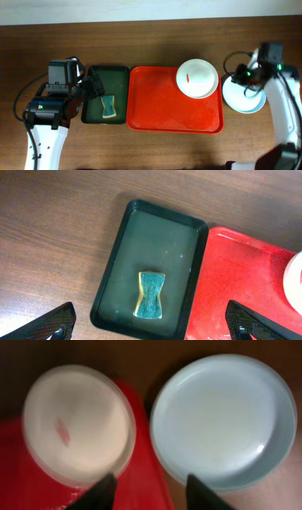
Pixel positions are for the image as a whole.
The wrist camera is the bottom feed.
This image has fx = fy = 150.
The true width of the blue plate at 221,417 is 0.19 m.
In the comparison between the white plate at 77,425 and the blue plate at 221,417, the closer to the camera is the blue plate.
